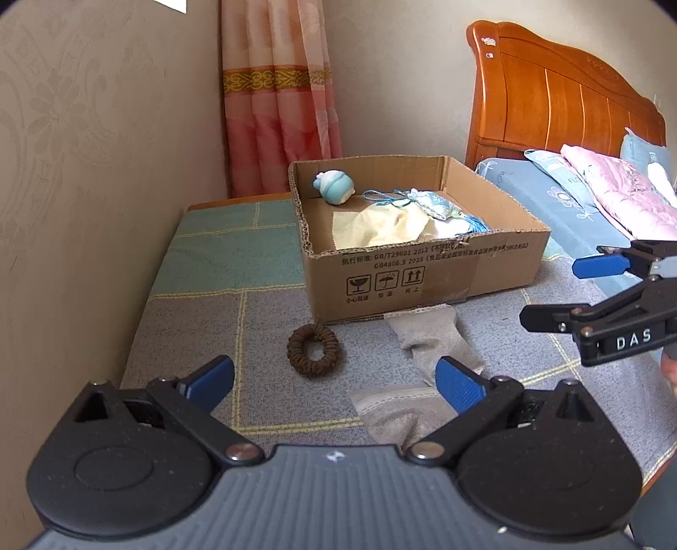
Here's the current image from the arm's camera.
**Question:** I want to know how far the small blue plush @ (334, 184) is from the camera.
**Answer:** Around 406 mm

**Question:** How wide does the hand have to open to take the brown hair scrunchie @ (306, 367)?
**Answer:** Around 42 mm

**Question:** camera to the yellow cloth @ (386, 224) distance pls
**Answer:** Around 358 mm

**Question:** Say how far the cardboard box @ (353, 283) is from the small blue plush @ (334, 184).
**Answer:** Around 202 mm

